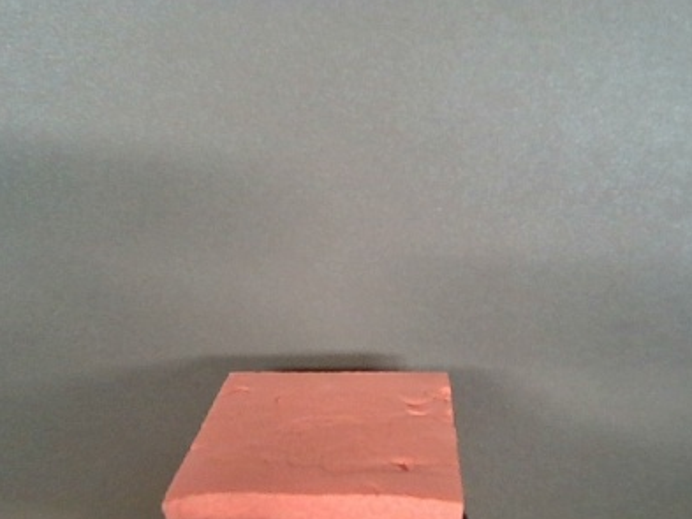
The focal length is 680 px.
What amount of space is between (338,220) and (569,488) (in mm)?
114

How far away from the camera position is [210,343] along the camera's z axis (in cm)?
20.5

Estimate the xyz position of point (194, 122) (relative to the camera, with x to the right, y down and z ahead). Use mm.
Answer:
(-42, -38, 196)

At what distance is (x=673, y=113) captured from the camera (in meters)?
0.198

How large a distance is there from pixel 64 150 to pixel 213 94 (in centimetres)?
4.5

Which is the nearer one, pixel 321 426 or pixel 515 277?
pixel 321 426

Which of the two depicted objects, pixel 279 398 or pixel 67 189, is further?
pixel 67 189

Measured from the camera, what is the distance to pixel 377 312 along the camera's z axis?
0.672 feet

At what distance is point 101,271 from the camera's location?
20.2cm

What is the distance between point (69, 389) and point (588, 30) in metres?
0.185

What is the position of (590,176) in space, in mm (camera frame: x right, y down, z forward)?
(72, -24, 200)

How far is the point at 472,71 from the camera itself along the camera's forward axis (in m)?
0.195

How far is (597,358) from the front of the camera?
208 millimetres

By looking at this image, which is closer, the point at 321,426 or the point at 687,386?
the point at 321,426

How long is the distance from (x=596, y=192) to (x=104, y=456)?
16.9 centimetres

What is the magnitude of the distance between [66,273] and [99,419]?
1.80 inches

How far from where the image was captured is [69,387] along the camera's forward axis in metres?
0.206

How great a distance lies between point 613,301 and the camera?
0.206 meters

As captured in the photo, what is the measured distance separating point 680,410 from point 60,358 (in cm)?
19.3

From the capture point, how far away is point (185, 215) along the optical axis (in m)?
0.200

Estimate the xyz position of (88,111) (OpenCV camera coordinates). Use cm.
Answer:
(-7.1, -4.1, 19.5)
